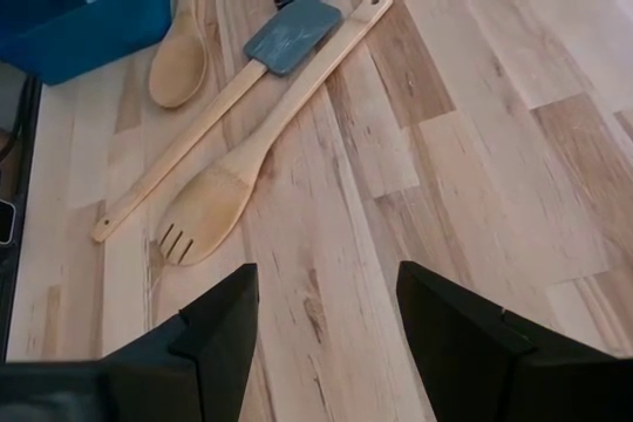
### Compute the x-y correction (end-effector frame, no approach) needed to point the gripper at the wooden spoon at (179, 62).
Left by 13.3 centimetres and up by 6.0 centimetres.

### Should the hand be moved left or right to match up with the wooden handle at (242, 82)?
Left.

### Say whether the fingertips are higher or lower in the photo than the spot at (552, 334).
Higher.

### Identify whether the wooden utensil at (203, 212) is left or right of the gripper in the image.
Left.

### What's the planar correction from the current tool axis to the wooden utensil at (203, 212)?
Left by 8.7 centimetres and down by 5.3 centimetres.

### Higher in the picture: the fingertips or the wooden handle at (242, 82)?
The wooden handle at (242, 82).

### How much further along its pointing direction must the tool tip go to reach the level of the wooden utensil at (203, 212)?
18.6 centimetres.

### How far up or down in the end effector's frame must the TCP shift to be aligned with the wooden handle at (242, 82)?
Up by 4.2 centimetres.

